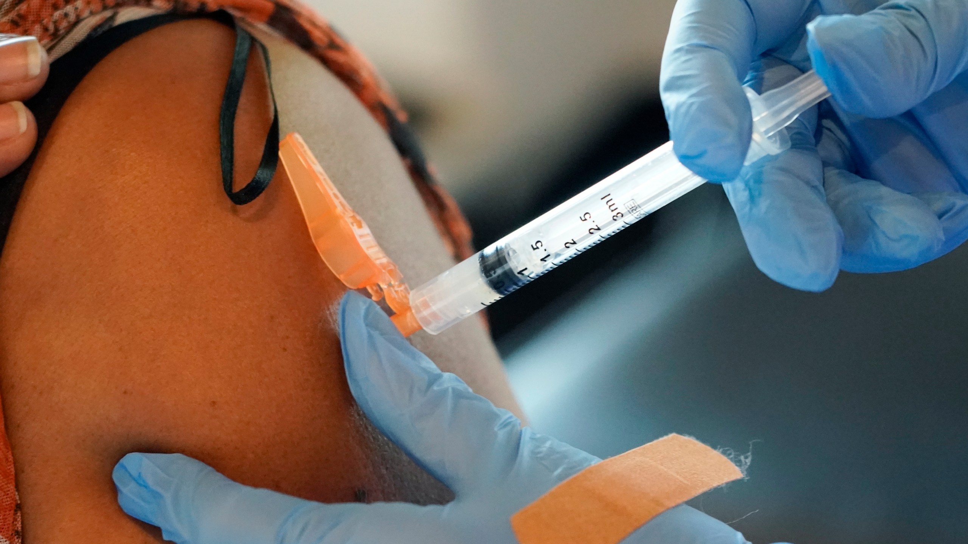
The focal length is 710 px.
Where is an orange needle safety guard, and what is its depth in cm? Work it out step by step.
Pixel: (345, 235)
Edges: (281, 142), (412, 332)
Apparent size = sqrt((412 - 281)^2 + (332 - 142)^2) = 231 px
True size: about 4.7 cm
Depth = focal length * true size / apparent size = 710 * 4.7 / 231 = 14.4 cm
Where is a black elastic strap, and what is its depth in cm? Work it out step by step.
Pixel: (230, 124)
Edges: (236, 23), (246, 203)
Apparent size = sqrt((246 - 236)^2 + (203 - 23)^2) = 180 px
True size: about 3.6 cm
Depth = focal length * true size / apparent size = 710 * 3.6 / 180 = 14.2 cm
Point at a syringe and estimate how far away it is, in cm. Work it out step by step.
Pixel: (595, 214)
Edges: (418, 316), (825, 86)
Apparent size = sqrt((825 - 418)^2 + (316 - 86)^2) = 467 px
True size: about 10.0 cm
Depth = focal length * true size / apparent size = 710 * 10.0 / 467 = 15.2 cm
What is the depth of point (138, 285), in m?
0.127
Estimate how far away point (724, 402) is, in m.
0.223
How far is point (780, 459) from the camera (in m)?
0.213
